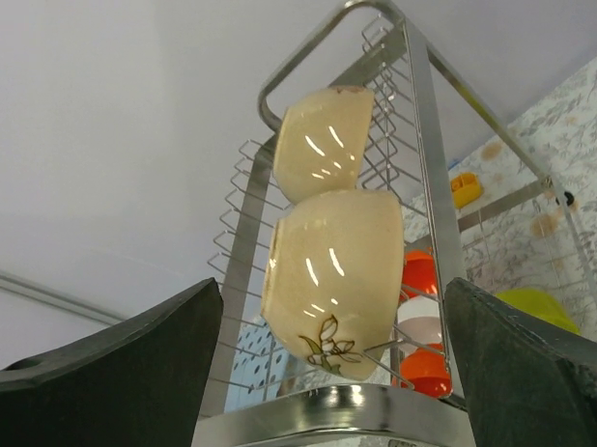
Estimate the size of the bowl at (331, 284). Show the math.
Actual size ~ 9.8 cm
Edge pixels: (319, 367), (346, 190)
Size in pixels = sqrt((346 - 319)**2 + (367 - 190)**2) = 179 px
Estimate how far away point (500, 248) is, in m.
0.643
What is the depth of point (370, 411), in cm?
17.1
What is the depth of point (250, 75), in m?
0.656
